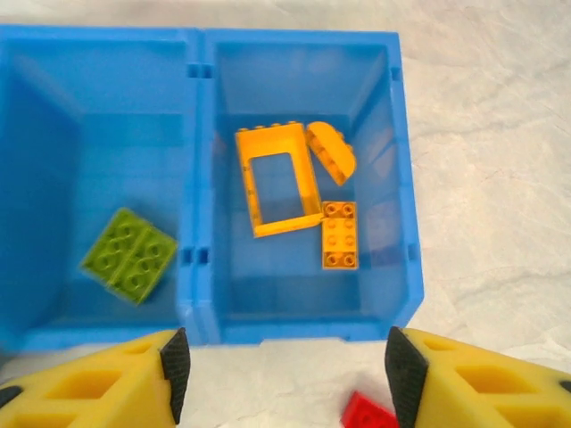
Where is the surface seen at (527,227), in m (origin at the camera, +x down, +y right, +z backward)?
(0.013, 0.259, -0.365)

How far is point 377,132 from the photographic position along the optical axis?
0.957 ft

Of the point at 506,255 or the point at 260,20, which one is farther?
the point at 260,20

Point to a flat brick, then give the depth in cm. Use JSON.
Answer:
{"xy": [340, 234], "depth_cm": 32.9}

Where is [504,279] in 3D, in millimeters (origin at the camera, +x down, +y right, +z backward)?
(65, 227, -353)

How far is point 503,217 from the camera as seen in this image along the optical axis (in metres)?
0.366

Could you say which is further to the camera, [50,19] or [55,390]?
[50,19]

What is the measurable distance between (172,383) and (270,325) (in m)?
0.203

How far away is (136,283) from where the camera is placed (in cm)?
31.1

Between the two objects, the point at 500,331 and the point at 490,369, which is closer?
the point at 490,369

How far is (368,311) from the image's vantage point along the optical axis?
1.028 feet

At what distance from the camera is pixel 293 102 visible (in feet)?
1.109

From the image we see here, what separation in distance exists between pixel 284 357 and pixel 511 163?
317 mm

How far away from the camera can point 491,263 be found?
35.6 centimetres

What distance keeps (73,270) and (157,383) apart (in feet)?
1.009

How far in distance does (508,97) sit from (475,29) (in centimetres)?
9.1

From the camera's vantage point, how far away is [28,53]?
266mm

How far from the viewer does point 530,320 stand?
0.347 m
